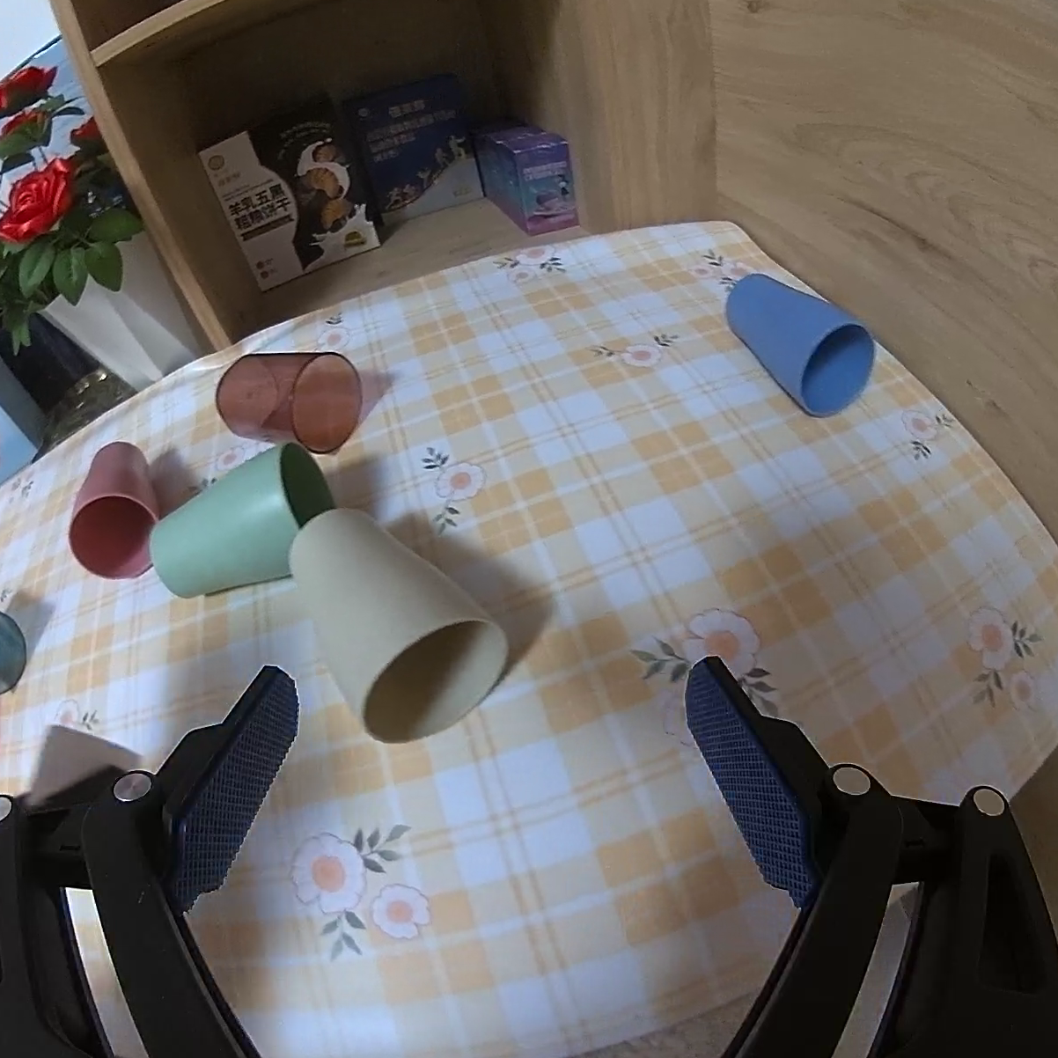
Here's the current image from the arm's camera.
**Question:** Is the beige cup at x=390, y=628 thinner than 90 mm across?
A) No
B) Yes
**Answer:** B

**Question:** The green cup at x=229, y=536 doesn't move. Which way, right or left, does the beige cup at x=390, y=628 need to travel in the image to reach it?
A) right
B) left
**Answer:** B

